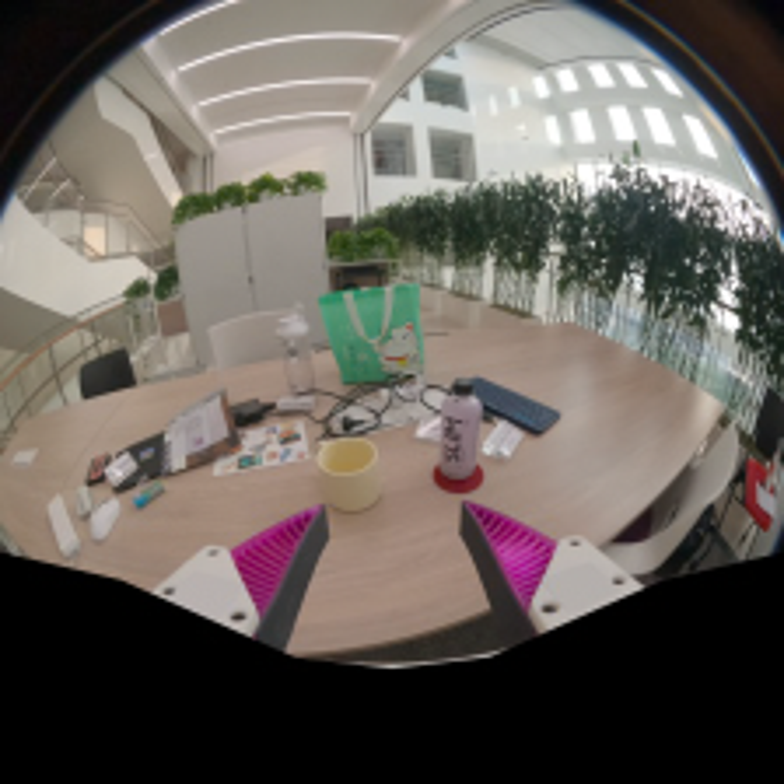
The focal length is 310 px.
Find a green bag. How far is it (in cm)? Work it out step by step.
Position in the image: (372, 334)
Endpoints: (368, 288), (378, 379)
Apparent size = √((378 - 368)² + (379 - 288)²) = 92 px
Real size ≈ 25.0 cm
Depth = focal length · real size / apparent size = 310 · 25.0 / 92 = 84.2 cm
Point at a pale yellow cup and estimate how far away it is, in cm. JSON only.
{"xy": [355, 460], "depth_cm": 50.2}
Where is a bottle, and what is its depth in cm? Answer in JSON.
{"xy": [460, 411], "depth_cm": 45.5}
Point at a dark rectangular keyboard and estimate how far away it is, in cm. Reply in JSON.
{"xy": [523, 411], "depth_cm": 66.3}
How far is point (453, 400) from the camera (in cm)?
45.8
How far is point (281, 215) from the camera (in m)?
2.504
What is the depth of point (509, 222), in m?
2.645
